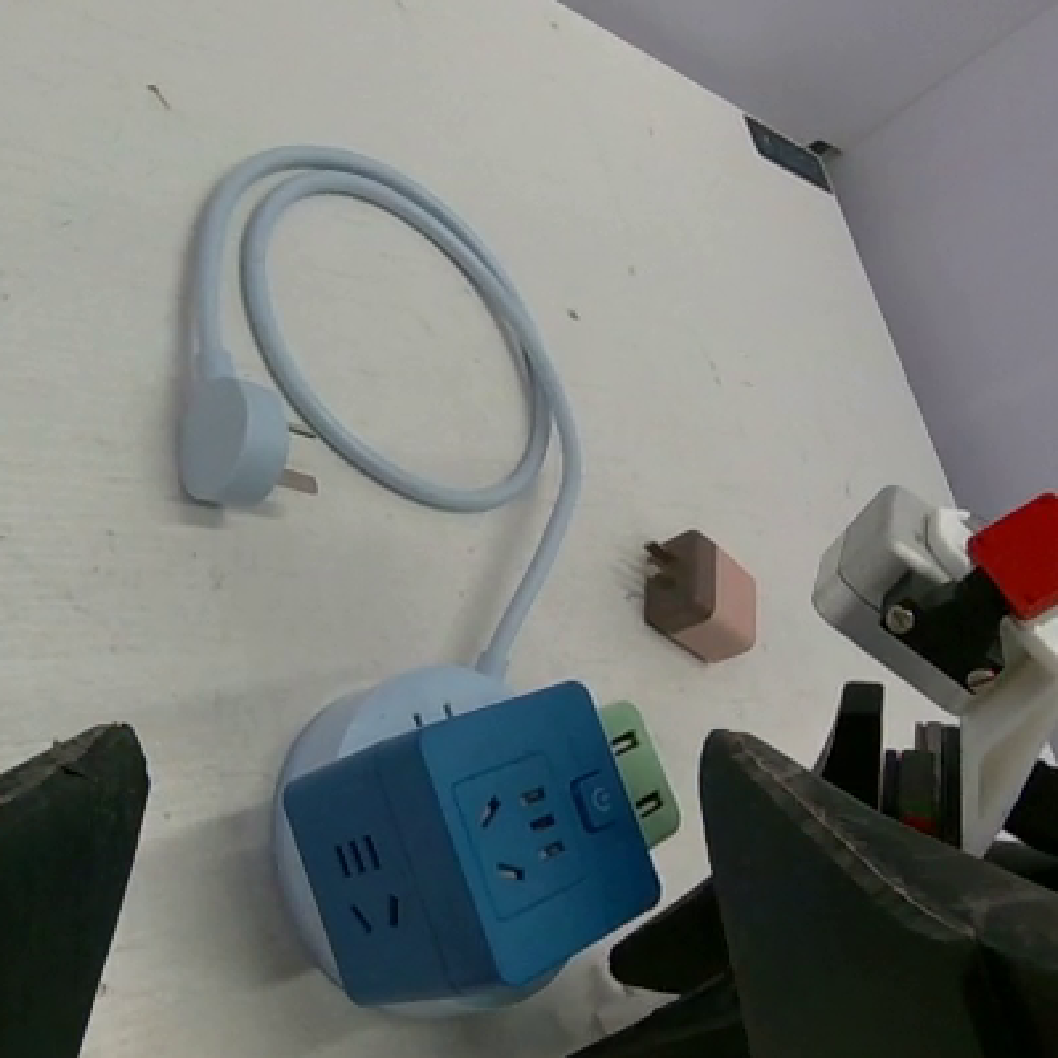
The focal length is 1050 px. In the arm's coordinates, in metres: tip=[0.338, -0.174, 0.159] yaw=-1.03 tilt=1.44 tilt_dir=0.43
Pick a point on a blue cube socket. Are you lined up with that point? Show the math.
Blue cube socket: at (470, 849)
Going straight down, the gripper lands at: (41, 930)
Error right in the image: about 0.058 m
Error up in the image: about 0.011 m
Image right, in the arm's axes = (cos(yaw), sin(yaw)) = (cos(-1.03), sin(-1.03)) = (0.515, -0.857)
Image up, in the arm's axes = (-sin(yaw), cos(yaw)) = (0.857, 0.515)
Move = error right * image right + error up * image up = 0.058 * (0.515, -0.857) + 0.011 * (0.857, 0.515) = (0.039, -0.044) m
Target = tip + move = (0.338, -0.174) + (0.039, -0.044) = (0.377, -0.218) m
Length of the move = sqrt(0.039^2 + (-0.044)^2) = 0.059 m
Lined up (within 0.02 m)? 0.059 >= 0.02, so no
